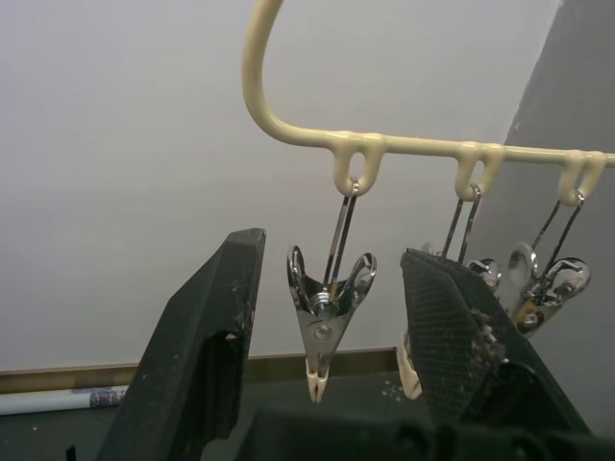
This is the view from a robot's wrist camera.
**i need the depth for the point at <194, 277>
Measure in inches. Just the number.**
3.1

**Is the end clip @ <327, 318> in front of the point at <192, 306>, as seen from the camera?**
No

**Identify the one closer to the camera: the point at <293, 285> or the point at <442, 376>.**
point at <442, 376>

**Work out how far the point at <480, 383> is from the camera's viewpoint. Measure in inches. Just the number.**
2.5

**I need to know if the point at <415, 351> is closer than 2.8 inches to the camera.**
No

**For this image, determine the depth of the point at <480, 394>. Measure in inches. Just the number.**
2.5

**From the point at <192, 306>, how far is the end clip @ <327, 318> in inches? Just the number.**
2.7

